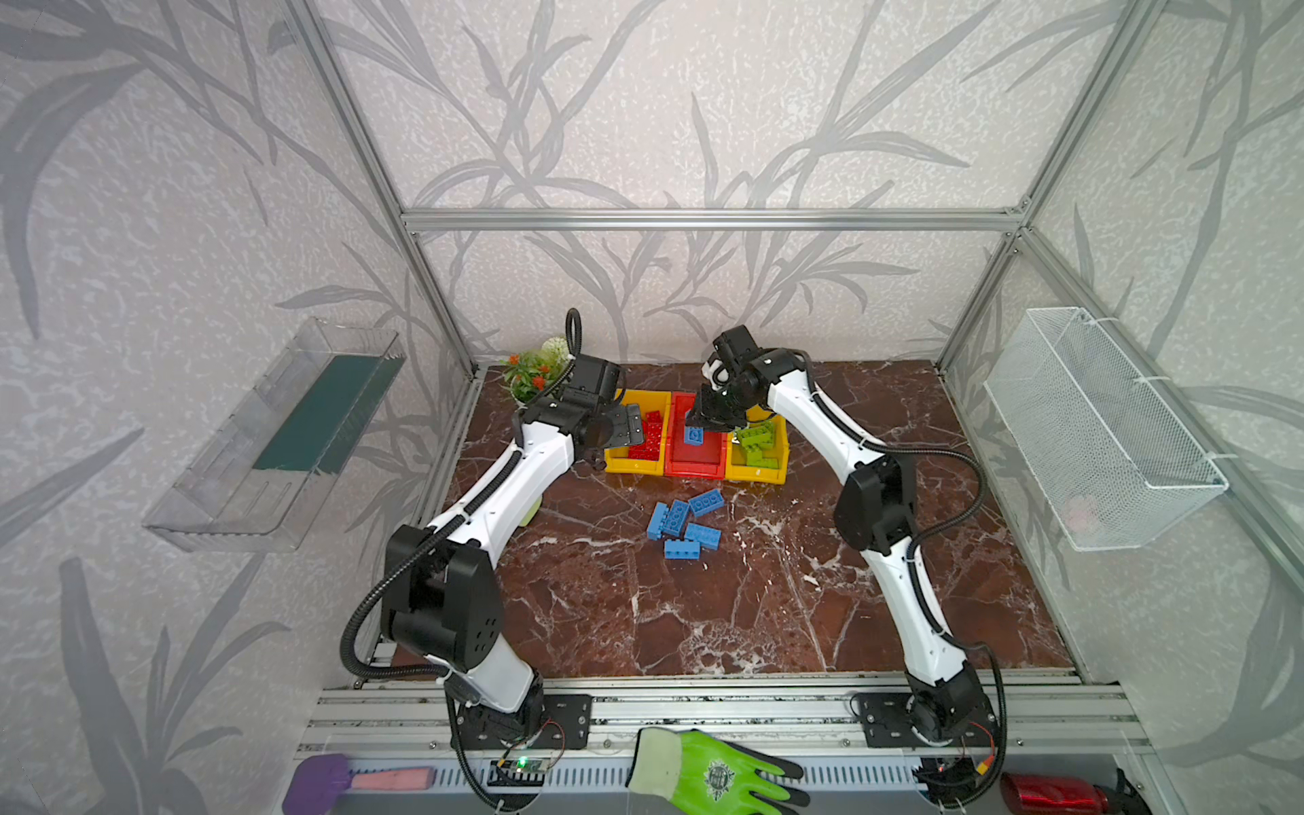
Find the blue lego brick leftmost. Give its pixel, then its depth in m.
(660, 509), 0.952 m
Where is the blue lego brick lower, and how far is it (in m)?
(682, 549), 0.906 m
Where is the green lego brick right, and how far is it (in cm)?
(757, 458), 102.8 cm
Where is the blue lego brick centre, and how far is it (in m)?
(709, 537), 0.932 m
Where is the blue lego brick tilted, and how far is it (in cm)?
(672, 522), 94.4 cm
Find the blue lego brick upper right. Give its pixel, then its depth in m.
(704, 504), 0.966 m
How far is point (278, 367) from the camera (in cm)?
69.3
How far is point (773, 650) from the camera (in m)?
0.818
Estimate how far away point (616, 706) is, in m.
0.775
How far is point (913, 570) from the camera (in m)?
0.647
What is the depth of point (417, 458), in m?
1.058
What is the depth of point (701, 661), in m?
0.808
